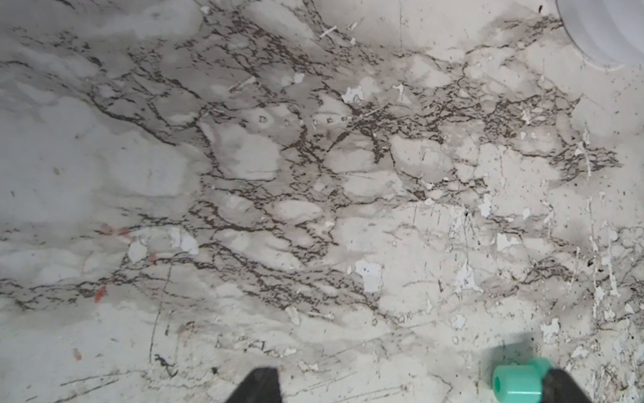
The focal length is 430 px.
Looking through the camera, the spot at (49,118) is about 7.9 in away.
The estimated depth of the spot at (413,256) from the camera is 9.4 in.
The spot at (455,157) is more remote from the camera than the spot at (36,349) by 1.9 in.
